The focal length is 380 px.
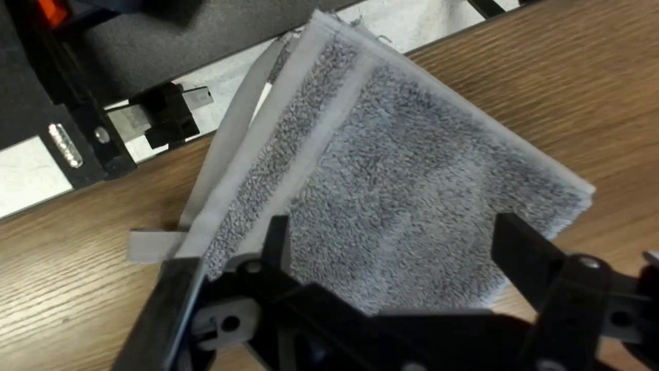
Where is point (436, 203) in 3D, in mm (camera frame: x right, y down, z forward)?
(52, 8, 185)

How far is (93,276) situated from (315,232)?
14.3cm

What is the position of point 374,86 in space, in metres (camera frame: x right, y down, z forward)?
(0.018, -0.042, 0.159)

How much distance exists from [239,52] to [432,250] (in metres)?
0.149

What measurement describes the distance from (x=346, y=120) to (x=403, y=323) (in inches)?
3.92

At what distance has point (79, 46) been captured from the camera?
0.649 feet

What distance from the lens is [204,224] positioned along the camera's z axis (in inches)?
7.39

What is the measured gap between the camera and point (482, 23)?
0.203 m

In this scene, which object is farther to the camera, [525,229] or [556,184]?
[556,184]

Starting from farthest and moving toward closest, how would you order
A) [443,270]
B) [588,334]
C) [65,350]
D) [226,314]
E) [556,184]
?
1. [65,350]
2. [443,270]
3. [556,184]
4. [226,314]
5. [588,334]

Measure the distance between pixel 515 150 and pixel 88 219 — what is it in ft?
0.747

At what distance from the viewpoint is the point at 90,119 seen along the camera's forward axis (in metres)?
0.187

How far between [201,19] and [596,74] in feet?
0.729

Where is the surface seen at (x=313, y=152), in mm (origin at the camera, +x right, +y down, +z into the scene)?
(-8, -16, 173)

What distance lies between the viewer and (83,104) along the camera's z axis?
0.186m

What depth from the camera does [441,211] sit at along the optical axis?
0.187 metres

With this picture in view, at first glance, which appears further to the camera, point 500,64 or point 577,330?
point 500,64

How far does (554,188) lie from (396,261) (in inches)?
3.23

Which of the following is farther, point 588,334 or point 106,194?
point 106,194

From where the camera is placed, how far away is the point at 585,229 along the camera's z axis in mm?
245

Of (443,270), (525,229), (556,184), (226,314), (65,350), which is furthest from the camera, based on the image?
(65,350)

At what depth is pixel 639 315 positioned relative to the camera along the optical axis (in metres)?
0.112

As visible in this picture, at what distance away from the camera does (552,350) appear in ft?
0.237
